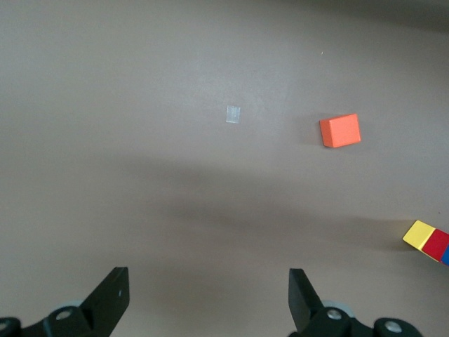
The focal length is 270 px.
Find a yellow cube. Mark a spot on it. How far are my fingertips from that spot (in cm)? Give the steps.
Where the fingertips would meet: at (209, 274), depth ≈ 16.4 cm
Yellow cube: at (419, 232), depth ≈ 51.8 cm
Ahead = object depth - fingertip depth = 51.8 - 16.4 = 35.4 cm
Right of the fingertips ≈ 38.2 cm
Down from the fingertips ≈ 5.4 cm
Straight-line distance = √(ahead² + right² + down²) = √(35.4² + 38.2² + 5.4²) = 52.4 cm
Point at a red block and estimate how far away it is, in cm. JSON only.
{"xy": [436, 246], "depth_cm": 47.8}
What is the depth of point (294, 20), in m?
0.472
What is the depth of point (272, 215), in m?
0.538
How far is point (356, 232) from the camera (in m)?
0.546
